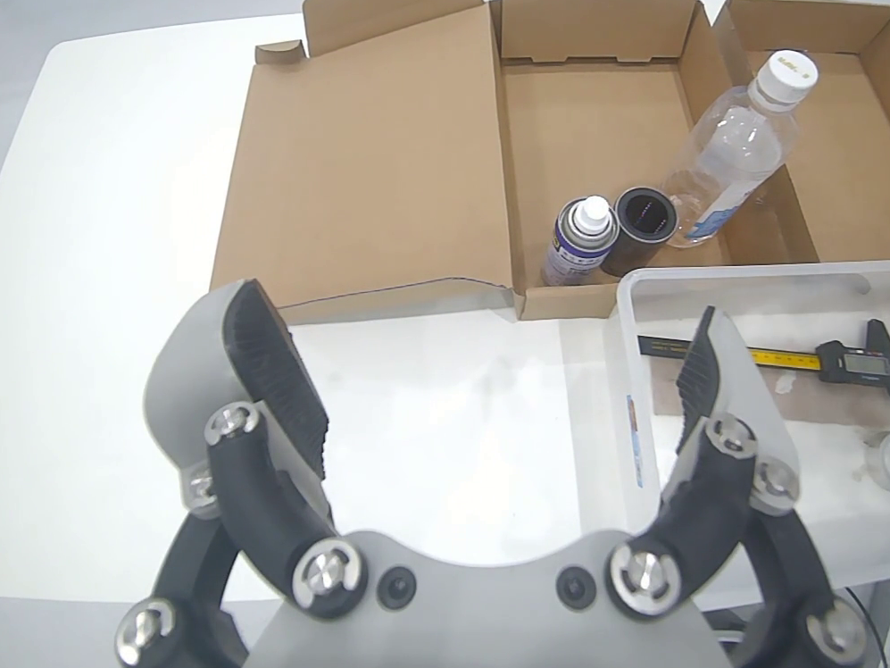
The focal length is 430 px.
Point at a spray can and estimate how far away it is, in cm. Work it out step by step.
Location: (587, 222)
Edges: (554, 235), (609, 250)
Size in the image = sqrt((609 - 554)**2 + (250 - 235)**2) = 57 px
True size ~ 3.9 cm
Distance = focal length * true size / size in the image = 430 * 3.9 / 57 = 29.4 cm
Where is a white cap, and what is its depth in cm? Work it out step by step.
Location: (786, 79)
Edges: (767, 101), (805, 54)
Size in the image = sqrt((805 - 767)**2 + (101 - 54)**2) = 60 px
True size ~ 3.6 cm
Distance = focal length * true size / size in the image = 430 * 3.6 / 60 = 25.8 cm
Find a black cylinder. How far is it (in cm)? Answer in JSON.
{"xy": [647, 216], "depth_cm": 34.4}
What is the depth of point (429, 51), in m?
0.418
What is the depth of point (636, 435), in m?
0.265
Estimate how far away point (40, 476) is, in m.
0.324
